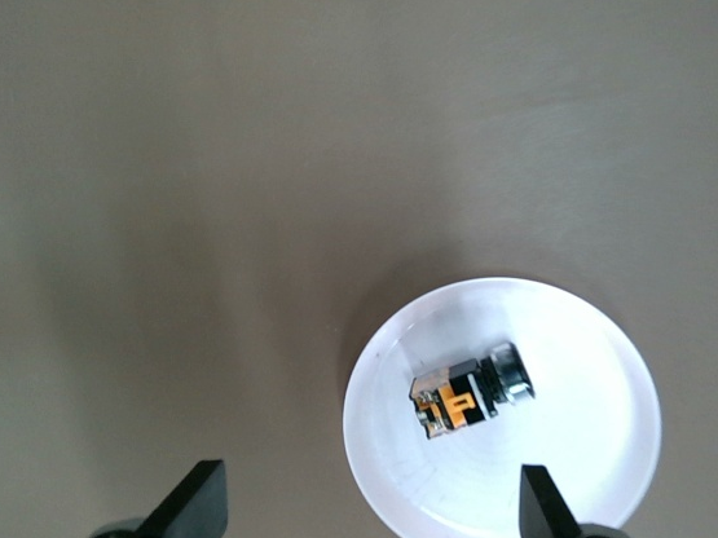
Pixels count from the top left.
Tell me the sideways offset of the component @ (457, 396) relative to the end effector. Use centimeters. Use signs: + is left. -3.7
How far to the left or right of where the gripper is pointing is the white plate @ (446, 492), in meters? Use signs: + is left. -0.035
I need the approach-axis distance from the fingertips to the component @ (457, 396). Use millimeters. 112
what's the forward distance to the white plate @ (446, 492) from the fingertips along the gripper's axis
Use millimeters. 147
